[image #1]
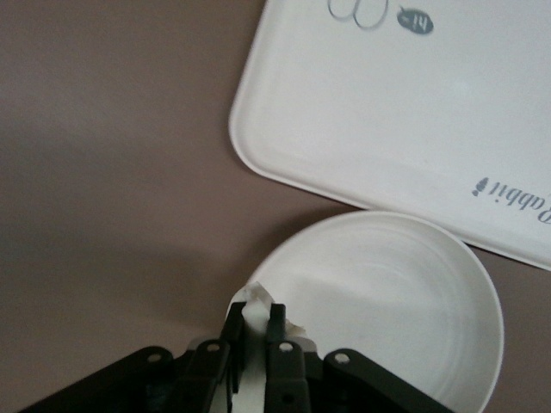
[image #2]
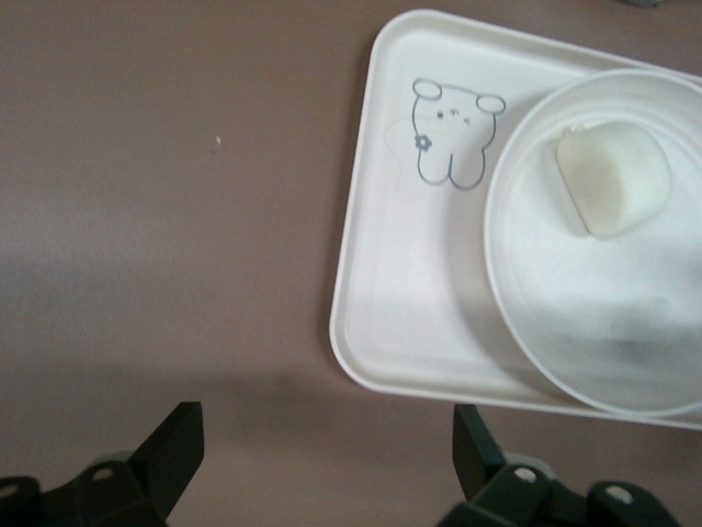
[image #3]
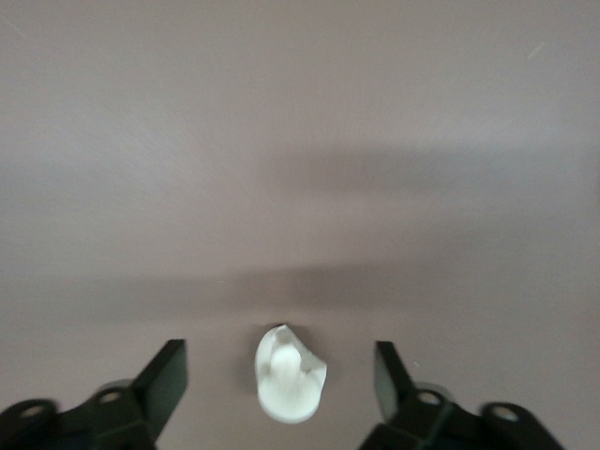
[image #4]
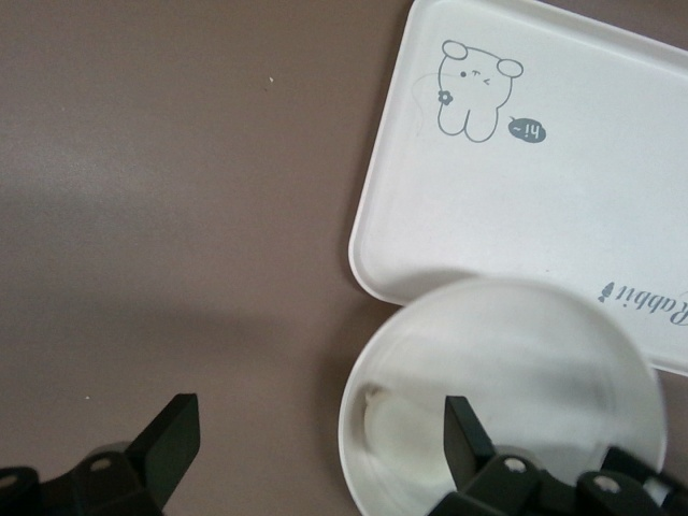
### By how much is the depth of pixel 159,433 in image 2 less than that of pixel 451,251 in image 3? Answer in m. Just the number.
0.134

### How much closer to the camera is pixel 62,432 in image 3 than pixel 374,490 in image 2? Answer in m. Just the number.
0.134

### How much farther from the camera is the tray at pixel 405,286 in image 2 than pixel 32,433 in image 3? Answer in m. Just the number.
0.152

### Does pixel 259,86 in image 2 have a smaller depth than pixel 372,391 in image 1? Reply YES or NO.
NO.

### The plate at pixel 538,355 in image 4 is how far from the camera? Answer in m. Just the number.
0.292

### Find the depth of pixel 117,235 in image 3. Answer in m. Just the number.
0.235

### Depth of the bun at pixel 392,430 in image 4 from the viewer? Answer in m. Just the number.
0.278

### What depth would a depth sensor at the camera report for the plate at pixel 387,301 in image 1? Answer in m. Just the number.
0.252

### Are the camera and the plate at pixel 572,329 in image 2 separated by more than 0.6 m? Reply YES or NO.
NO.

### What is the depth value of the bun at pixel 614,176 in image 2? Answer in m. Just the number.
0.237

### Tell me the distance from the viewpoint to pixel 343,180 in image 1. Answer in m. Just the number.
0.242

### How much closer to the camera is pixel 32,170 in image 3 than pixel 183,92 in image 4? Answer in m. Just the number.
0.045

